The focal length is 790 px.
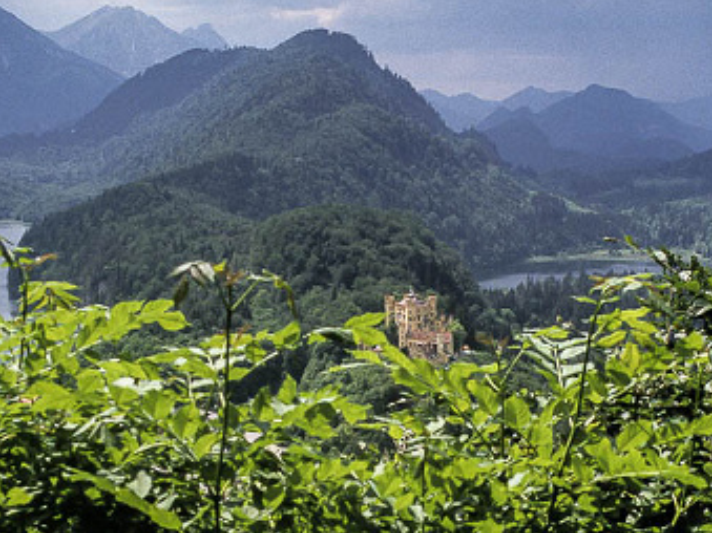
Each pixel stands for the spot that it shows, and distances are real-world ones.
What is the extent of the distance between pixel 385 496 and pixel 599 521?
1.61 feet

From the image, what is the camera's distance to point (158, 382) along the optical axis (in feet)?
6.04

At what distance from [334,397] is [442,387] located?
281mm

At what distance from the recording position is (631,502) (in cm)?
185

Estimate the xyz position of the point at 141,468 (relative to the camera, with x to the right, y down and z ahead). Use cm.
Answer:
(-48, 46, 173)

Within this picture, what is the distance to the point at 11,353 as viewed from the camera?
8.16 feet

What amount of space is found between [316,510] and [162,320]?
0.65 metres

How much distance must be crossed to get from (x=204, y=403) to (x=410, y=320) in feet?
31.1

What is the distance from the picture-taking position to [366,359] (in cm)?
183

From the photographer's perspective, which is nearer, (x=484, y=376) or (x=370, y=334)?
(x=370, y=334)

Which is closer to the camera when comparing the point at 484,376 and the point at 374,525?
the point at 374,525

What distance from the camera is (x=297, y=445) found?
6.32ft

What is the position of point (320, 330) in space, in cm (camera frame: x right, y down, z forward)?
(-8, 14, 173)

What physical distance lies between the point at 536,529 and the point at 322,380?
66 cm

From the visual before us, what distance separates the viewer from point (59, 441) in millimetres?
1877

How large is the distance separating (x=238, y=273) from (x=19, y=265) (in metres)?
0.99

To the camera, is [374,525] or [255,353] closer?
[374,525]

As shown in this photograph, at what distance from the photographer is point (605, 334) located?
2.30 m

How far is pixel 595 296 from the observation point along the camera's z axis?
7.91 ft

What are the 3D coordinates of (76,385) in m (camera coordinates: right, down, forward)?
(-0.68, 0.29, 1.91)

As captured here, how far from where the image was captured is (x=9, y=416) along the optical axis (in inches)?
73.4
